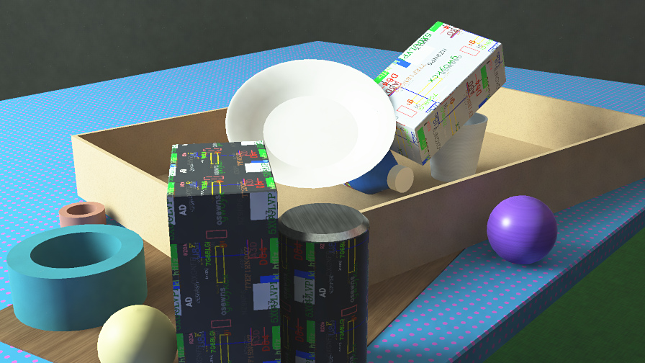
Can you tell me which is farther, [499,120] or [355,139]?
[499,120]

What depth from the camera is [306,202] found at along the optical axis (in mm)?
906

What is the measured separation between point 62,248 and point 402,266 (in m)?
0.32

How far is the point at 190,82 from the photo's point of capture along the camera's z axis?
1556mm

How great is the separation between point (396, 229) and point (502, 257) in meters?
0.12

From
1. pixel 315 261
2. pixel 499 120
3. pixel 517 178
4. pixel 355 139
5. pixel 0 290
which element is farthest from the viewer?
pixel 499 120

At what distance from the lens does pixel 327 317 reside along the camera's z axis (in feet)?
1.75

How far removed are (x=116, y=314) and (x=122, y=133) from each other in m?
0.43

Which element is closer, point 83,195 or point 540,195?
point 540,195

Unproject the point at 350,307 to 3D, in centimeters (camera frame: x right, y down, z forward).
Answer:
(1.9, 8.8, 53.8)

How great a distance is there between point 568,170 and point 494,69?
14.8 centimetres

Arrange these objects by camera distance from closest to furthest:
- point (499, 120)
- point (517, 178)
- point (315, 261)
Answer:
point (315, 261) < point (517, 178) < point (499, 120)

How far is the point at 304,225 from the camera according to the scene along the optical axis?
0.53m

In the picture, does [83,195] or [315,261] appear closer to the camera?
[315,261]

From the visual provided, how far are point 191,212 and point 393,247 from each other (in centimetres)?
31.7

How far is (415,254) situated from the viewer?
743mm

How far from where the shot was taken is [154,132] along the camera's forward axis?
3.207ft

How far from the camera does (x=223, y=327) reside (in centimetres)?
46.6

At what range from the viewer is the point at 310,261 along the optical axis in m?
0.52

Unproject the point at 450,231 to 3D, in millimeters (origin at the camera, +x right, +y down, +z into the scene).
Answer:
(127, 50, 769)

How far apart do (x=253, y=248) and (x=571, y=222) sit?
51.7 centimetres

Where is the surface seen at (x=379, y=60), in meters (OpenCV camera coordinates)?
(0.130, -0.278, 1.781)

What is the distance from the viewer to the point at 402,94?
0.90m
